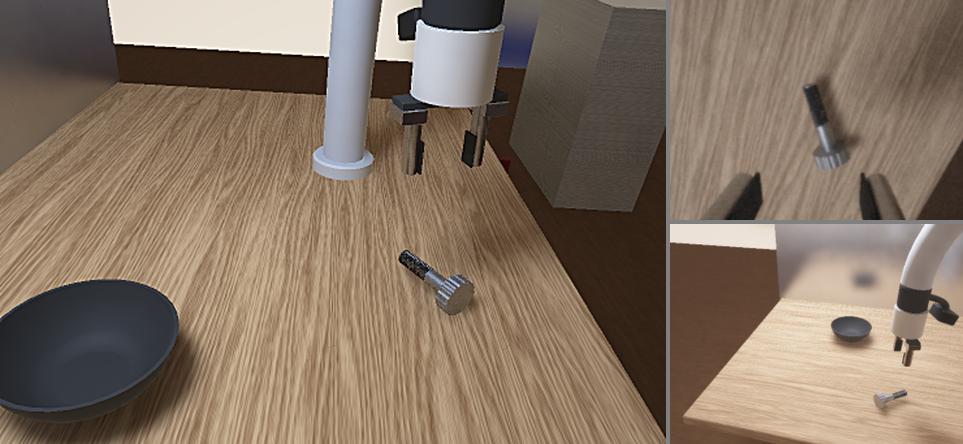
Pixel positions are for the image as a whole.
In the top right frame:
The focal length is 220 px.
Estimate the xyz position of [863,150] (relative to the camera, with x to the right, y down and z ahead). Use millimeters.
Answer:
(54, 47, 252)

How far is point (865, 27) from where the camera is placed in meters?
0.220

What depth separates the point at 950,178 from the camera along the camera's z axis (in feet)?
3.966

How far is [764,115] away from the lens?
0.803 ft

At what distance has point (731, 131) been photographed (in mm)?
251

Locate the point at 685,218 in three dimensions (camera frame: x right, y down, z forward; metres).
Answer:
(-0.163, 0.136, 0.282)

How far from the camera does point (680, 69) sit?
23.5cm

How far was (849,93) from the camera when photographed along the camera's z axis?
0.236 m

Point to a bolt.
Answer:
[830,148]

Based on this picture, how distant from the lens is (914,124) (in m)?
0.243

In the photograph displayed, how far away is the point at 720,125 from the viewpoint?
249 millimetres
